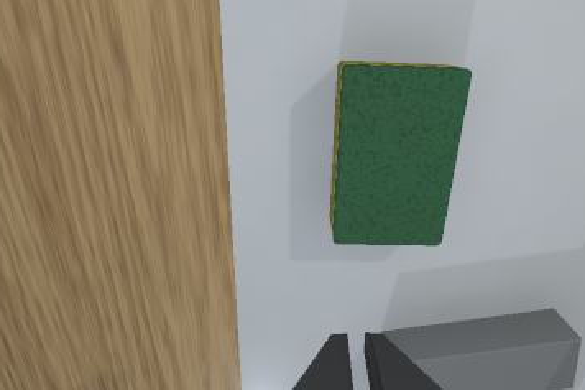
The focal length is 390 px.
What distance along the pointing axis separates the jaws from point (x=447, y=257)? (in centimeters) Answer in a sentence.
The remaining forward travel before the fingers are even with point (x=447, y=257) is 15.7 centimeters.
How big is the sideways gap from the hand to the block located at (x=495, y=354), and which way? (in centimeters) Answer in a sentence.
The left/right displacement of the block located at (x=495, y=354) relative to the tool tip is 11.7 centimeters right.
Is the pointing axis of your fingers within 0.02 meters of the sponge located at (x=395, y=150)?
No
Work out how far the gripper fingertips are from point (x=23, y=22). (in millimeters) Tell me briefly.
The distance separating point (x=23, y=22) from the fingertips is 249 millimeters.
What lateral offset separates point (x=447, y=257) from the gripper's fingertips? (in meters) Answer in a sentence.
The lateral move that lines the hand up with point (x=447, y=257) is 0.086 meters right.
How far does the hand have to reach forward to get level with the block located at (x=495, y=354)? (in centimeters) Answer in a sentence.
The block located at (x=495, y=354) lies ahead of the gripper tips, along the gripper axis, by 11.9 centimeters.
